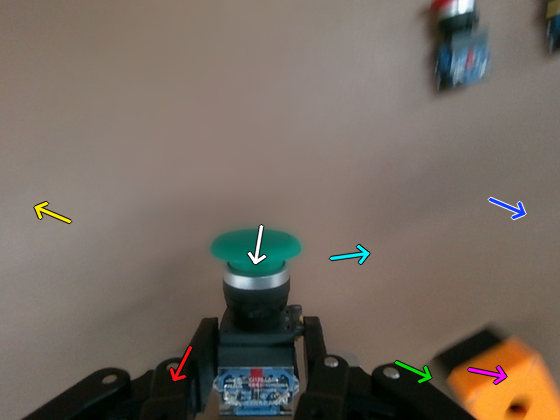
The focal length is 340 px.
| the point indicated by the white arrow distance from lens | 13.9 centimeters |
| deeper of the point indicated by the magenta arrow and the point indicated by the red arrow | the point indicated by the magenta arrow |
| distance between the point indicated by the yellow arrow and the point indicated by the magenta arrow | 46.0 centimeters |
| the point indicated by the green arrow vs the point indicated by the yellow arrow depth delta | 5.2 centimeters |
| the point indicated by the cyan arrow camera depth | 33.9 centimeters |
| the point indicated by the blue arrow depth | 34.1 centimeters |
